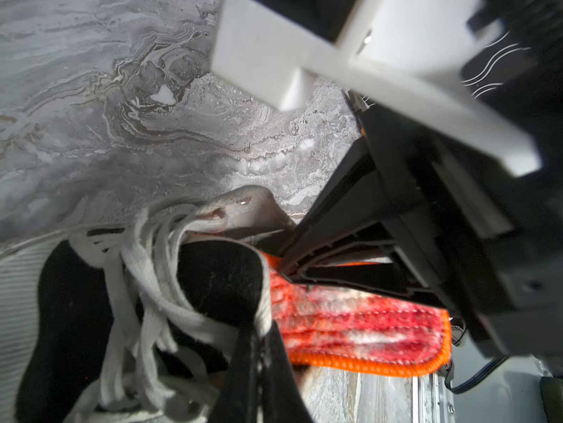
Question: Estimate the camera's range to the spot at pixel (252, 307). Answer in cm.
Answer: 9.4

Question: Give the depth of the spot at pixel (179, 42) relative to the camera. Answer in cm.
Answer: 22.5

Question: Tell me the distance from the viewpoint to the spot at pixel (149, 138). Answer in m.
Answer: 0.182

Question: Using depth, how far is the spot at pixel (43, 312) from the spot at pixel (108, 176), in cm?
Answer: 8.4

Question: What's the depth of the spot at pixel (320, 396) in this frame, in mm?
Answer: 222

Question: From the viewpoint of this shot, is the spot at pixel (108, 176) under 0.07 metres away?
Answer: no

